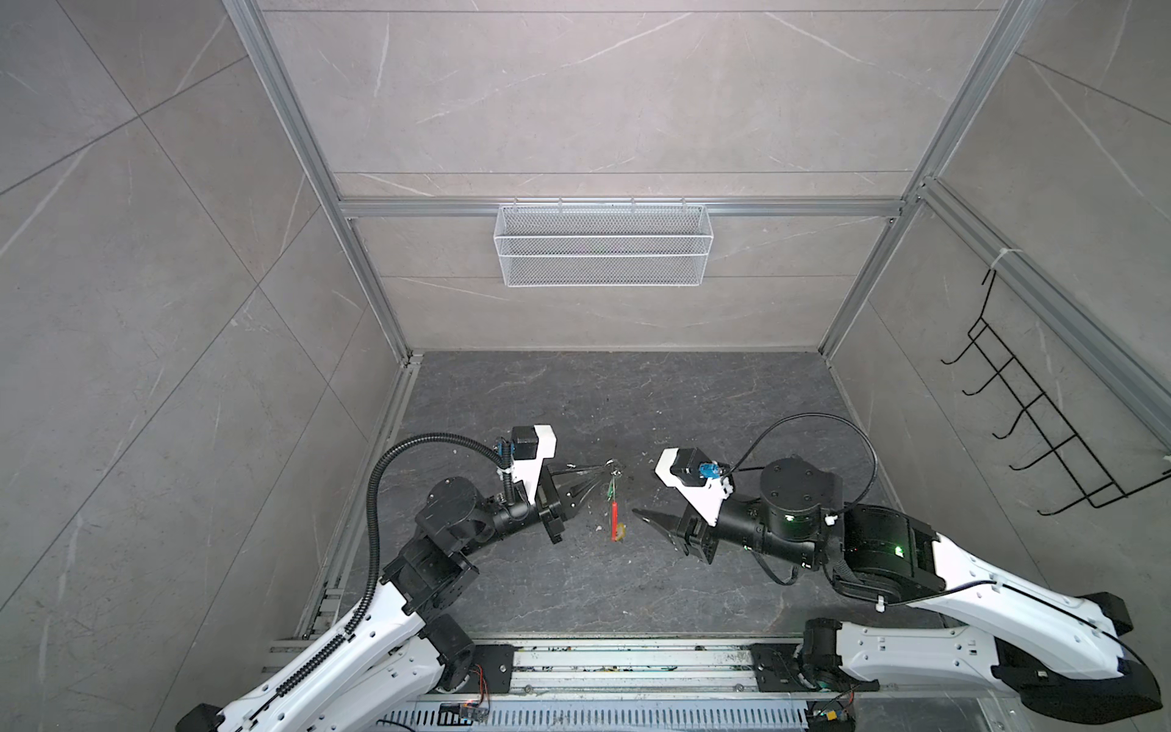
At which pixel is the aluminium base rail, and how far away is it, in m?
(542, 667), 0.765 m
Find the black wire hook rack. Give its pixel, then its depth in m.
(1011, 374), 0.734 m
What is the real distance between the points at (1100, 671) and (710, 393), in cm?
80.0
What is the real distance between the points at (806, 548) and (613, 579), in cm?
49.6
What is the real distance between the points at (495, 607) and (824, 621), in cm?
55.3
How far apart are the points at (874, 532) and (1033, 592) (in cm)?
15.2
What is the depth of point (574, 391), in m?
1.14
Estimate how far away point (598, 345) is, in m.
1.25
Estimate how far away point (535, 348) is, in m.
1.26
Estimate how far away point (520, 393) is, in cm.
114.0
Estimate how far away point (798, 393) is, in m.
1.15
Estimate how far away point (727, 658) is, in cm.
76.5
